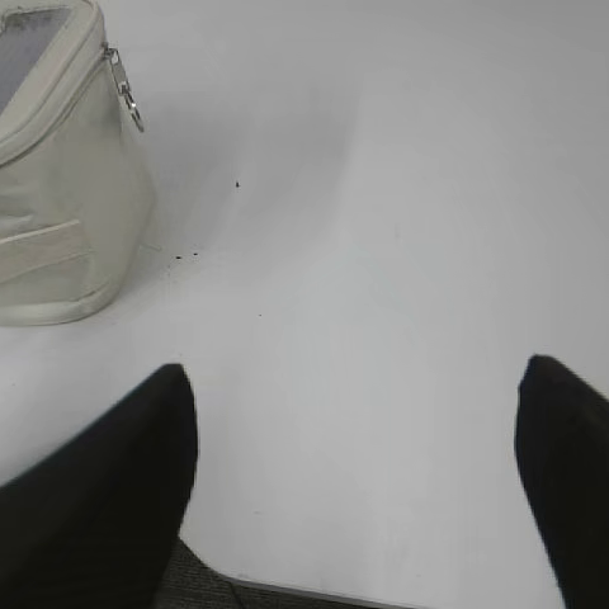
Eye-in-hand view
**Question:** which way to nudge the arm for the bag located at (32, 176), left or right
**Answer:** Easy: left.

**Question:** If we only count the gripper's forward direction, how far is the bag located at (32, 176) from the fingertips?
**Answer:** I'd say 19.8 cm.

